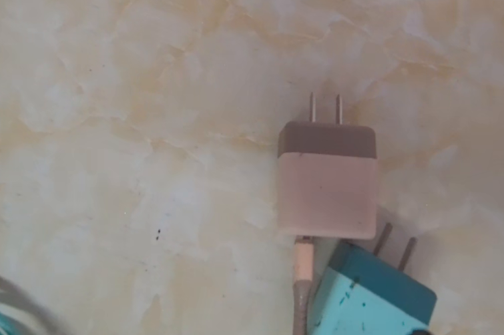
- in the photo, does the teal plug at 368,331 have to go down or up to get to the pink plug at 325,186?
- up
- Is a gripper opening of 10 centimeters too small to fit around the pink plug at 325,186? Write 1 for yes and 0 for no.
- 0
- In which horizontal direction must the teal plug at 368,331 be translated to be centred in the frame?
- left
